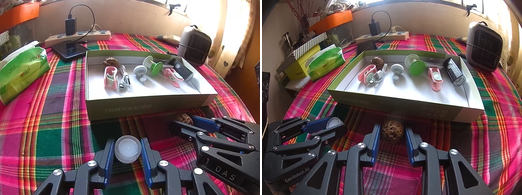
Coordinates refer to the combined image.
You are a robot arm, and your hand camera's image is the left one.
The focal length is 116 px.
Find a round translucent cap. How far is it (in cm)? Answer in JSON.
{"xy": [127, 149], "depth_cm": 11.1}
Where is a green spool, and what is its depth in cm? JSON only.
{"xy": [153, 64], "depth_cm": 21.7}
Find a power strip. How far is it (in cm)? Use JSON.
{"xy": [78, 36], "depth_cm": 31.8}
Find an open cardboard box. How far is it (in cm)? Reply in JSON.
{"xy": [146, 106], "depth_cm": 14.6}
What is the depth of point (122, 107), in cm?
13.5
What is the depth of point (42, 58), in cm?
16.7
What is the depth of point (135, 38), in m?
0.432
